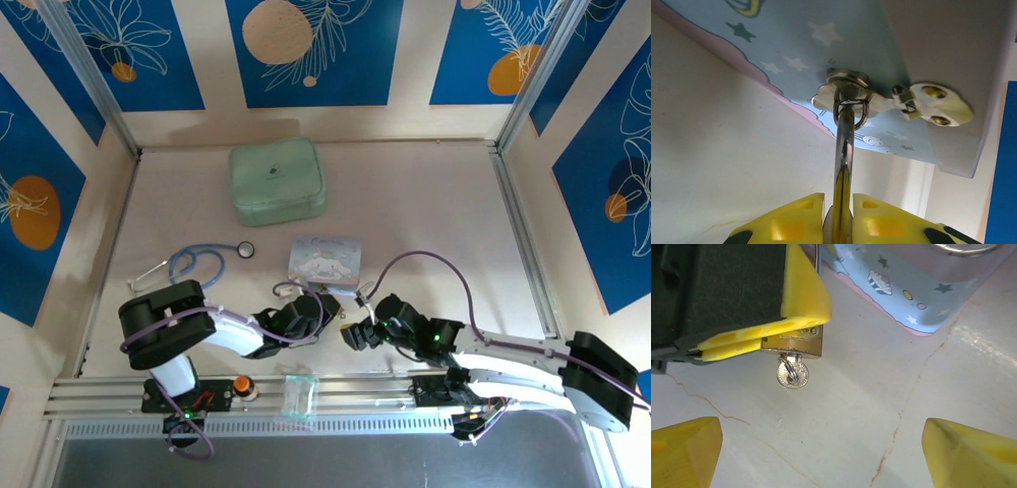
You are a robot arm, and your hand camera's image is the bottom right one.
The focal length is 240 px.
Input: How far is the tiny brass-gold padlock @ (792, 344) from my fingertips? [centimeters] Answer in JSON.
Output: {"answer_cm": 4.1}
